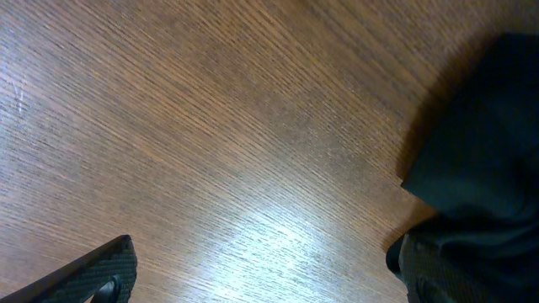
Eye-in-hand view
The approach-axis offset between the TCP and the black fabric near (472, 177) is 7.0 centimetres.
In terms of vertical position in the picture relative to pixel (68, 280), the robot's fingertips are further up.
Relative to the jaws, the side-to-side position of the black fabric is 12.3 centimetres to the right.
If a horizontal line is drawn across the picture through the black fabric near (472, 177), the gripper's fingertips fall below it.
